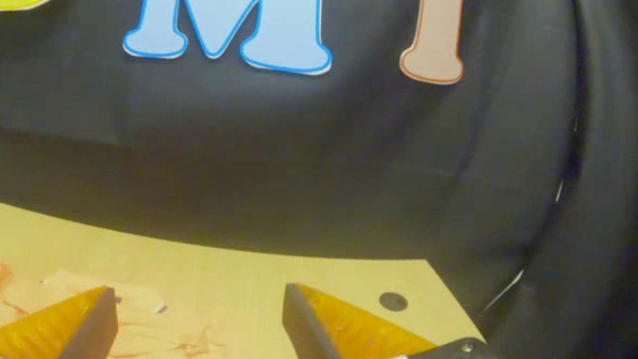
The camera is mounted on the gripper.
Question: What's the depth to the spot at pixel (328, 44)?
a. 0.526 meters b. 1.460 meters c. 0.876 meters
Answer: a

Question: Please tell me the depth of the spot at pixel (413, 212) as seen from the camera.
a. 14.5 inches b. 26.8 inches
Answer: b

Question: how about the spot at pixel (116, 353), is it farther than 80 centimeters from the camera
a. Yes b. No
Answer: b

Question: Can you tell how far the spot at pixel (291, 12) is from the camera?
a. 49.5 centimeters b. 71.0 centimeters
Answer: a

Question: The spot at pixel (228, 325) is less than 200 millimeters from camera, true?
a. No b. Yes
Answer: a

